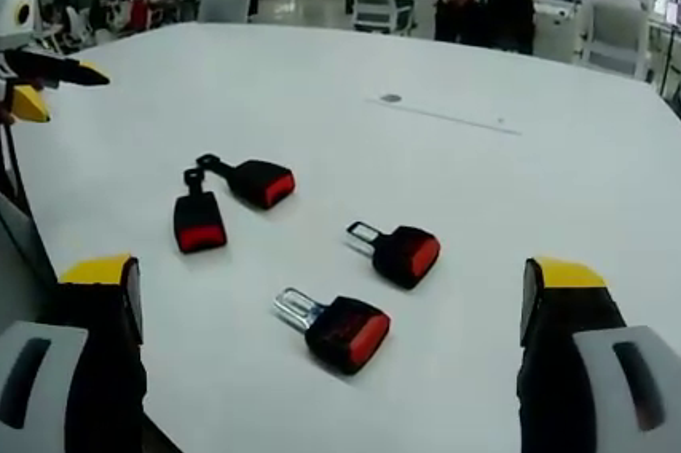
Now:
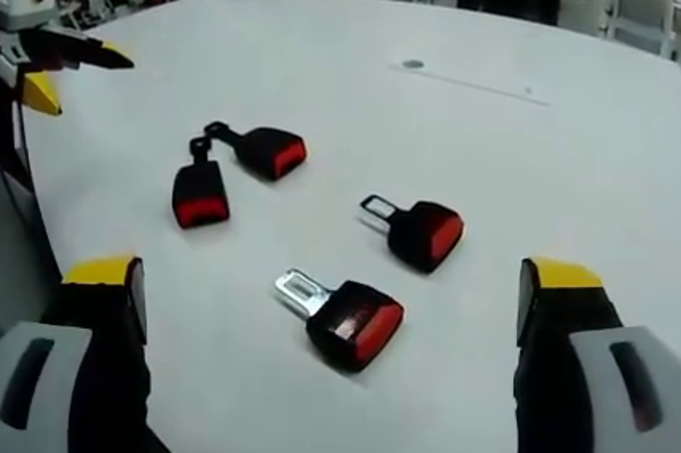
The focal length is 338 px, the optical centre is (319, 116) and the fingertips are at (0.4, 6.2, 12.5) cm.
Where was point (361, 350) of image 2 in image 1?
[354, 354]
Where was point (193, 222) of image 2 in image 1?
[193, 248]
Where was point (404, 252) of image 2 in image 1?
[387, 271]
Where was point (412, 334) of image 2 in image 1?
[398, 344]
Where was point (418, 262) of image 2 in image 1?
[401, 279]
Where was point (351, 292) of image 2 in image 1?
[343, 306]
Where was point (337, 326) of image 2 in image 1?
[333, 335]
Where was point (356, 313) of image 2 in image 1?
[349, 323]
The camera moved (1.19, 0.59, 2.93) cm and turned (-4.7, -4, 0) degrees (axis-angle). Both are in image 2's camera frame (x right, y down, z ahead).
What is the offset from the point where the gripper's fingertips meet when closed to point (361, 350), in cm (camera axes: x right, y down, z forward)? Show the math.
Same point in image 1: (354, 354)
Lens distortion: too large to triangulate
Depth by eye ~ 16.0 cm
Right of the camera ~ 2.4 cm
Down from the camera ~ 13.5 cm
Offset = (right, down, depth) - fingertips = (2.4, 13.5, 16.0) - (0.4, 6.2, 12.5) = (2.0, 7.3, 3.5) cm
Is that point where the fingertips would close? no
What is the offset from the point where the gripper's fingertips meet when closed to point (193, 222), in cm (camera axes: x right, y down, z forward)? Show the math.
Same point in image 1: (193, 248)
Lens distortion: too large to triangulate
Depth by eye ~ 28.5 cm
Right of the camera ~ -11.6 cm
Down from the camera ~ 9.8 cm
Offset = (right, down, depth) - fingertips = (-11.6, 9.8, 28.5) - (0.4, 6.2, 12.5) = (-12.0, 3.6, 16.0) cm
Is that point where the fingertips would close? no
